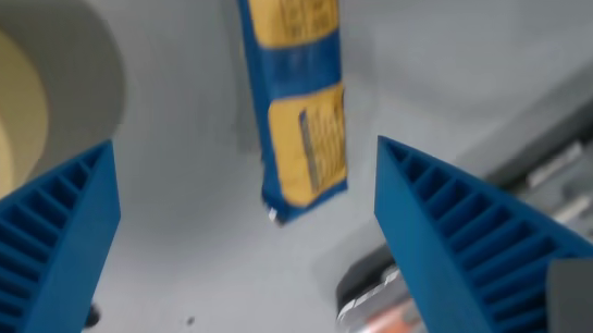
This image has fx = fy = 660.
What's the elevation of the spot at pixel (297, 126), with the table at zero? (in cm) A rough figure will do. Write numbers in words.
Three centimetres.

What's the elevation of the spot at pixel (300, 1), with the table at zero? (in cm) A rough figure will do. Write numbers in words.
Three centimetres.

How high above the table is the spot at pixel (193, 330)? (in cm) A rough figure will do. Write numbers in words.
Zero centimetres.

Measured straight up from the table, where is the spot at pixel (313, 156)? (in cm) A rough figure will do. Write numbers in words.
Three centimetres.

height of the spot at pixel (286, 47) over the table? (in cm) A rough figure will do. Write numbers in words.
Three centimetres.

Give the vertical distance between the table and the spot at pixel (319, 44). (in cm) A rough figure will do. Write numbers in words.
Three centimetres.

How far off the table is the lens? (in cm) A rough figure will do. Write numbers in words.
Twenty-seven centimetres.

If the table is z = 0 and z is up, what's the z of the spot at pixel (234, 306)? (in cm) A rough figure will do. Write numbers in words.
Zero centimetres.

